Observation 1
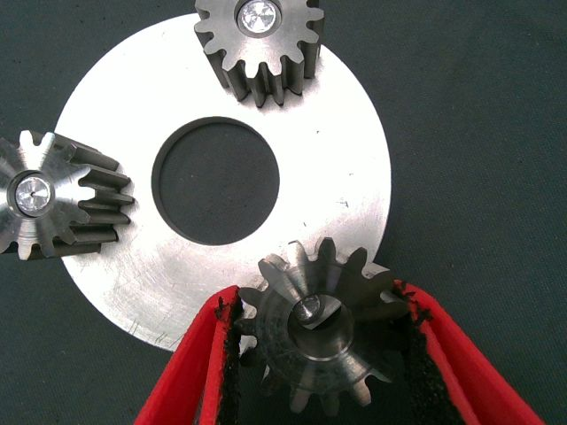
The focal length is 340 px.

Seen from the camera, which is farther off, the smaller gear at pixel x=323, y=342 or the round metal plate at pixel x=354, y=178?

round metal plate

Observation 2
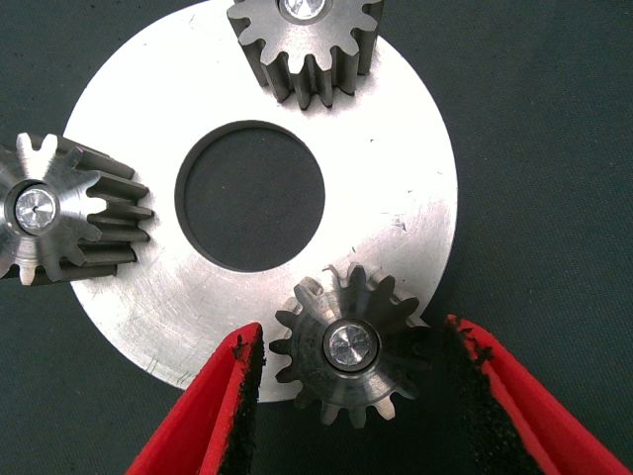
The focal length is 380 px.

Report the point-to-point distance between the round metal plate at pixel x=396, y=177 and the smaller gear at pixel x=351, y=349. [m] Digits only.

0.062

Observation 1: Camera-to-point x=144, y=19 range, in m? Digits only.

0.151

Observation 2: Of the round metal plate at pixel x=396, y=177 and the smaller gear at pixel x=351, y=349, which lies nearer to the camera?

smaller gear

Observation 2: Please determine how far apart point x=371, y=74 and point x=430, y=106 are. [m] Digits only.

0.023

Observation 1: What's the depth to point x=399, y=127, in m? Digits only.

0.147

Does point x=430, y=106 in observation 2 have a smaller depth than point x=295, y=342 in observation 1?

No

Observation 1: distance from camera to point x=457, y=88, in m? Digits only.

0.148

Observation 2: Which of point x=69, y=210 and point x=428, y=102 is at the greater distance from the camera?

point x=428, y=102

